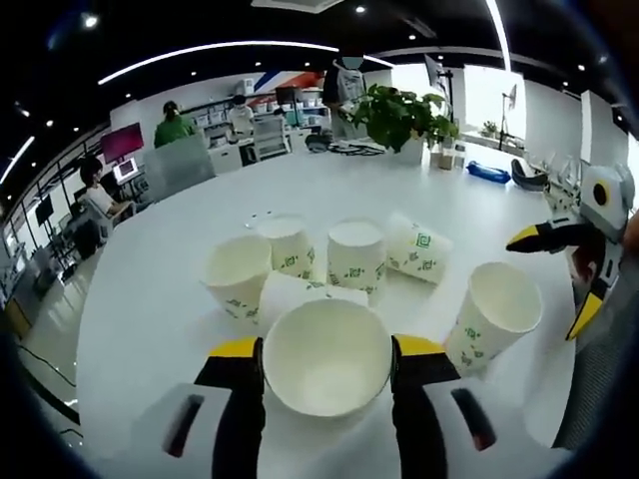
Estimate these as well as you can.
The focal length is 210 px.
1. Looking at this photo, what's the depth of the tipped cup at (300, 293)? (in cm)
approx. 15.9 cm
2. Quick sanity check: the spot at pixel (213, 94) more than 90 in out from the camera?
yes
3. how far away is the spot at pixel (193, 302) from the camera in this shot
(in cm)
approx. 23.8 cm
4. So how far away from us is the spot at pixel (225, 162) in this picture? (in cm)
approx. 232.0 cm
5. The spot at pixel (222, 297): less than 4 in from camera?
no
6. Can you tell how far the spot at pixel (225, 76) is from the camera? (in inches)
approx. 140.5 in
